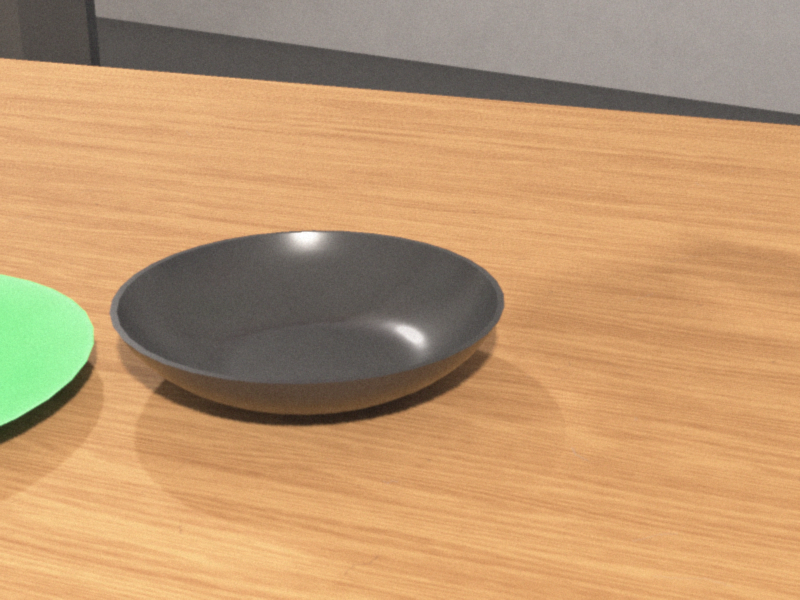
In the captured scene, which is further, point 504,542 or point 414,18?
point 414,18

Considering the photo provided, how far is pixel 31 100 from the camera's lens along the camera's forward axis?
102.2cm

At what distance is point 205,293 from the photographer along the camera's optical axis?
60.6cm

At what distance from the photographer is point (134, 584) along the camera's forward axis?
1.389ft

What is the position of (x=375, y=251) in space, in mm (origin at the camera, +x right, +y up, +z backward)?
(-12, 24, -628)

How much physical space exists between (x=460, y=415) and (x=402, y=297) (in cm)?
9.7

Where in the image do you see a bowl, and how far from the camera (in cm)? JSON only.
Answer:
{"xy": [307, 318], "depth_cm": 61.3}

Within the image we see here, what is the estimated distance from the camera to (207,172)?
2.771ft

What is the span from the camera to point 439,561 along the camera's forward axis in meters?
0.436

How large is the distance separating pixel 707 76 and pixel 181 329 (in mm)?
3645

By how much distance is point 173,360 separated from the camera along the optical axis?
0.554m

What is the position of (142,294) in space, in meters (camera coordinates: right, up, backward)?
(-0.116, 0.002, -0.577)

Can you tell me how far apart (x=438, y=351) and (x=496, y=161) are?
0.325 m

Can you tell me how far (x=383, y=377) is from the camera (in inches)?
19.17

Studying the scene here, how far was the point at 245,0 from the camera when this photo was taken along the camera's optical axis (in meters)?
4.891

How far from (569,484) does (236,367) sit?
0.538 feet

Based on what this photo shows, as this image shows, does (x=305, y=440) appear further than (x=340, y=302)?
No
